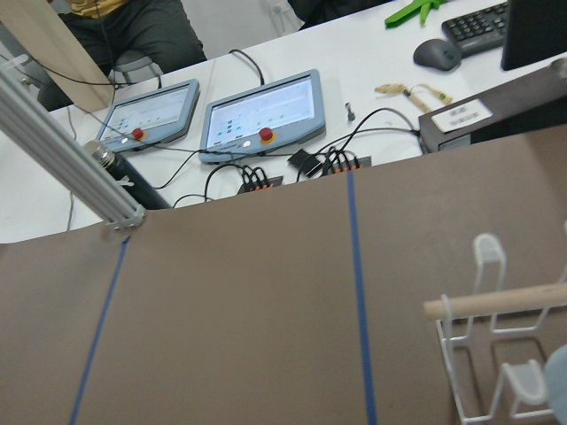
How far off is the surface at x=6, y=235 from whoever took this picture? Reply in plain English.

In camera coordinates, the surface at x=6, y=235 has a depth of 1046 millimeters.

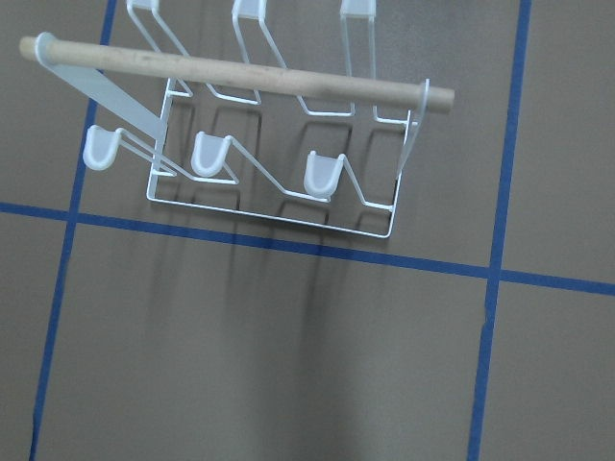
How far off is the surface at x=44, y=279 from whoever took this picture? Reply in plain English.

In camera coordinates, the surface at x=44, y=279 has a depth of 433 millimeters.

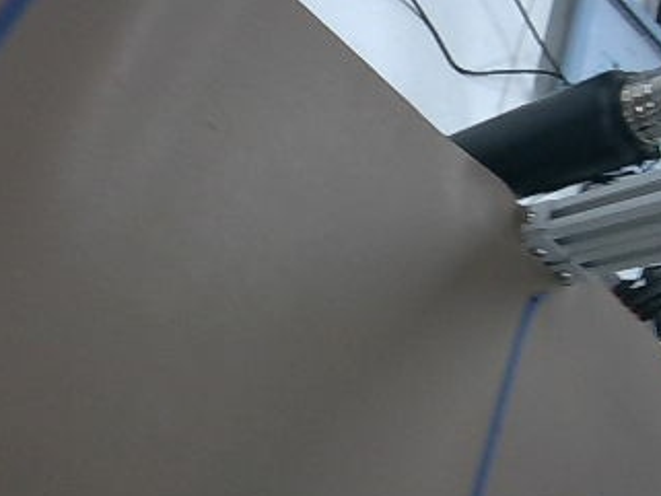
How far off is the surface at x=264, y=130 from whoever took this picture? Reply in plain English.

In camera coordinates, the surface at x=264, y=130 has a depth of 566 millimeters.

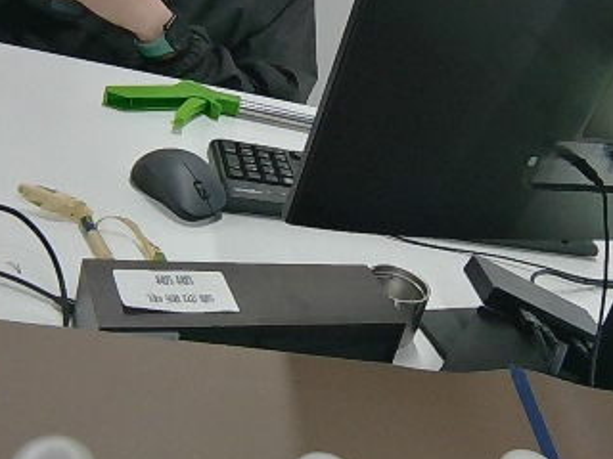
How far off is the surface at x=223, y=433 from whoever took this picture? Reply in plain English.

In camera coordinates, the surface at x=223, y=433 has a depth of 464 millimeters.

